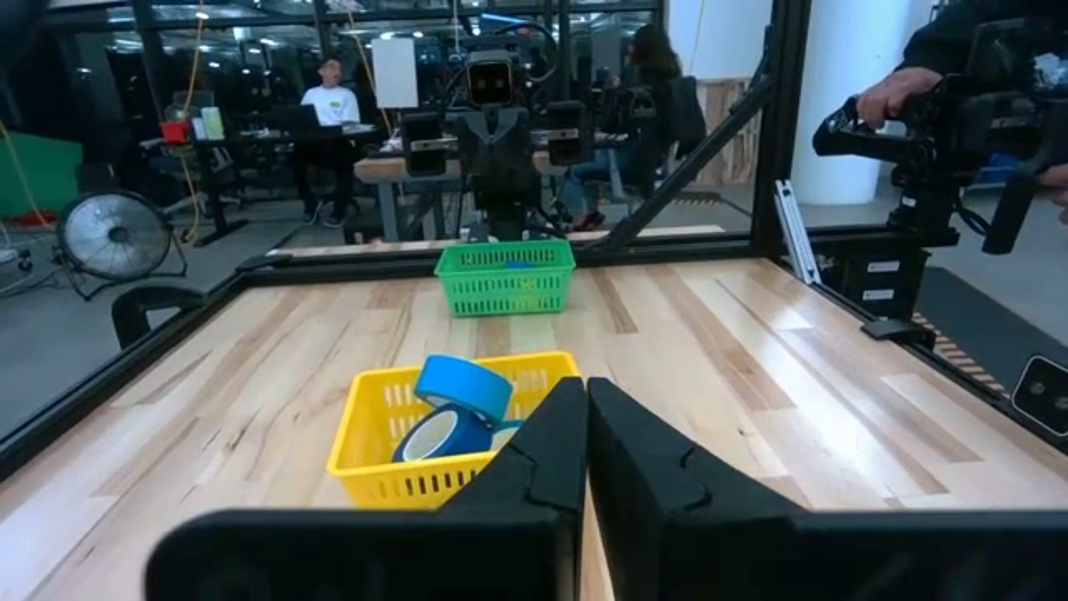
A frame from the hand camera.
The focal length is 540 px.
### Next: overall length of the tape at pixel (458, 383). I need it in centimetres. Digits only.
5.7

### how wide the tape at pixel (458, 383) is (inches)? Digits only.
1.1

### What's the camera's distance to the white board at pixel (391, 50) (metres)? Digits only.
2.041

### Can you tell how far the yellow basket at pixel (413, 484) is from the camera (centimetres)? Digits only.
28.9

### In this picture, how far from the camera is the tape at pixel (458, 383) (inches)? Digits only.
13.0

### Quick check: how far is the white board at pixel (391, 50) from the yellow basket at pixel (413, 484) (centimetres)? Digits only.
210.7

